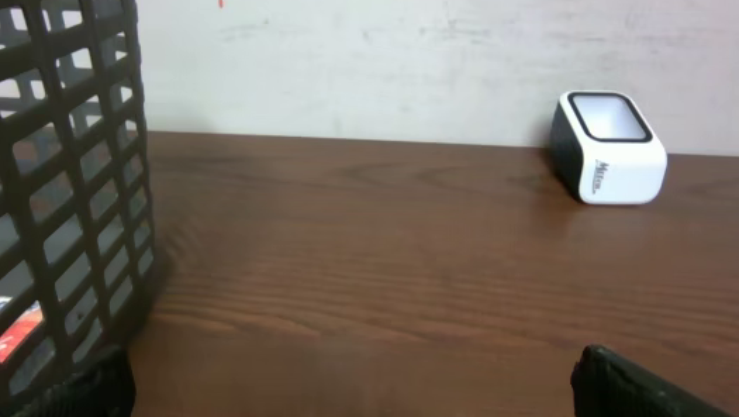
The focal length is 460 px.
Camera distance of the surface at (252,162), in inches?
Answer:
21.5 inches.
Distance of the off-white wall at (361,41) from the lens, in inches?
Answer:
21.7 inches.
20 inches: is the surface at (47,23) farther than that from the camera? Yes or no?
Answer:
No.
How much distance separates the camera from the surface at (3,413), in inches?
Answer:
2.6 inches.
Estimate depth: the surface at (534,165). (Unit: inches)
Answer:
22.3 inches.
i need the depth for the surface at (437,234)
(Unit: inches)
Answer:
17.1 inches.
